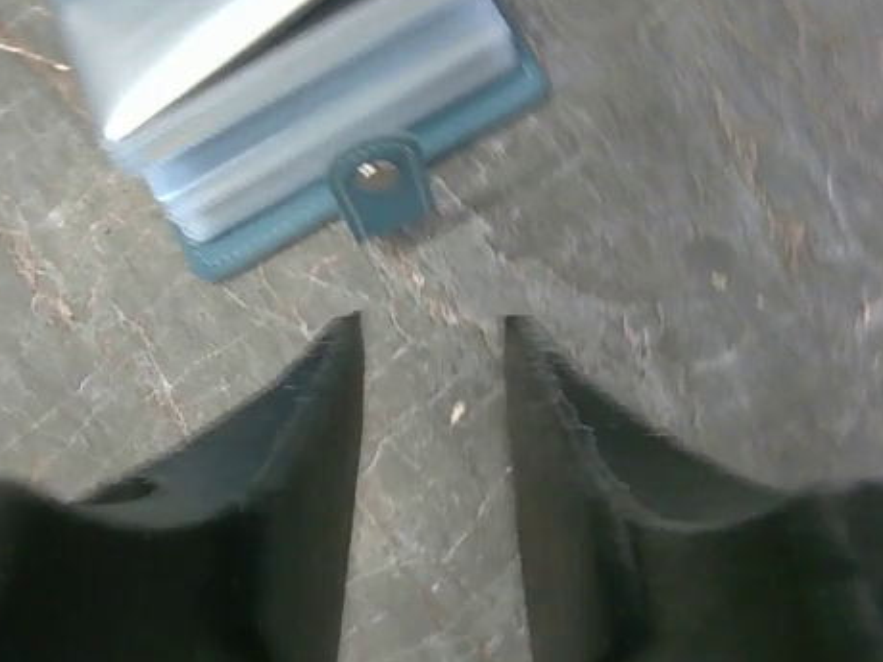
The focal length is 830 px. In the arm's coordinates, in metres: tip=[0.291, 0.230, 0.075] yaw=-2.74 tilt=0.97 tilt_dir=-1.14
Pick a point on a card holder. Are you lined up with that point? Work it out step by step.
Card holder: pixel (300, 54)
Spot straight below the gripper: (446, 324)
Gap right in the picture ≈ -0.033 m
Gap up in the picture ≈ 0.064 m
Picture right, in the arm's axes = (cos(yaw), sin(yaw)) = (cos(-2.74), sin(-2.74)) = (-0.920, -0.391)
Picture up, in the arm's axes = (-sin(yaw), cos(yaw)) = (0.391, -0.920)
Move = gap right * picture right + gap up * picture up = -0.033 * (-0.920, -0.391) + 0.064 * (0.391, -0.920) = (0.055, -0.046) m
New position = tip + move = (0.291, 0.230) + (0.055, -0.046) = (0.346, 0.184) m
Length of the move = sqrt(0.055^2 + (-0.046)^2) = 0.072 m
Lined up (within 0.02 m)? 0.072 >= 0.02, so no
